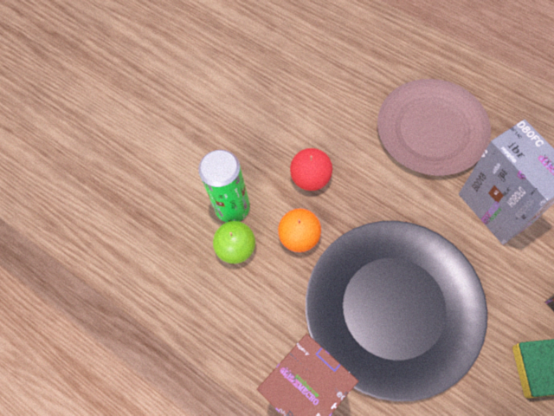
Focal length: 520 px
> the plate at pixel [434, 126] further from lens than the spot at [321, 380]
Yes
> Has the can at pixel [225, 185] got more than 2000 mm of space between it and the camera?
No
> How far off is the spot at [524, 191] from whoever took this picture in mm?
Around 632 mm
